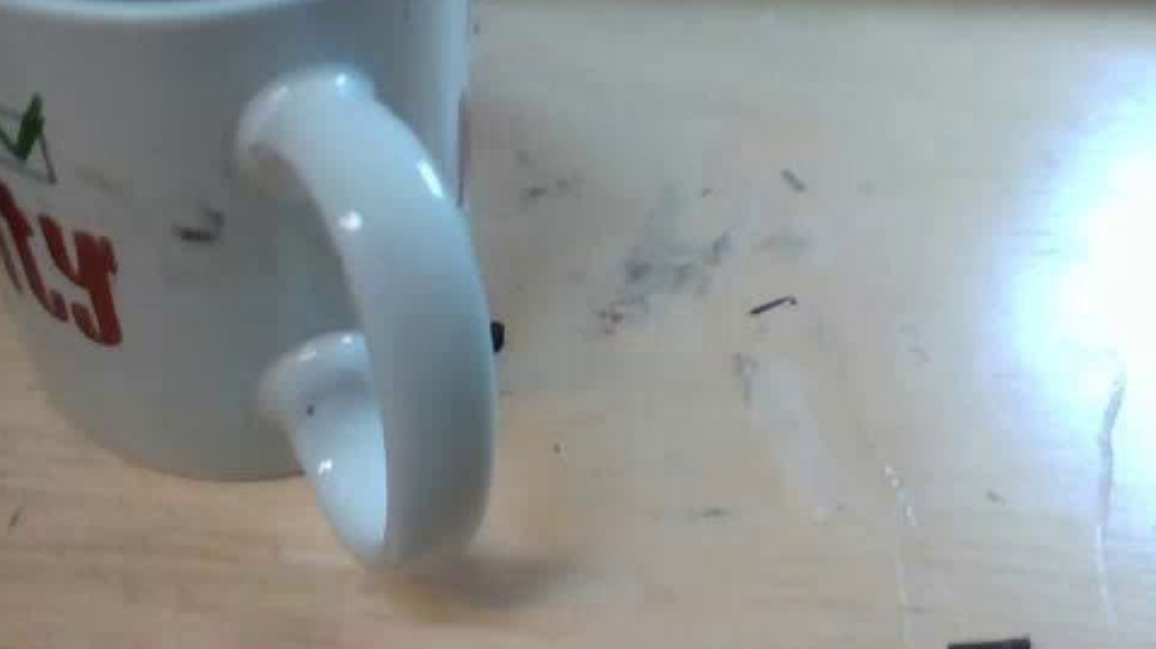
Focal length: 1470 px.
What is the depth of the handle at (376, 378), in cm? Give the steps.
Real size ≈ 6.7 cm
Edge pixels: (353, 72), (391, 561)
Size in the image = sqrt((391 - 353)^2 + (561 - 72)^2) = 490 px
Distance = focal length * real size / size in the image = 1470 * 6.7 / 490 = 20.1 cm
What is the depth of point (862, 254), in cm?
29.4
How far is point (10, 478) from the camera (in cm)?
25.2
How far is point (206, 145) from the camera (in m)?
0.19
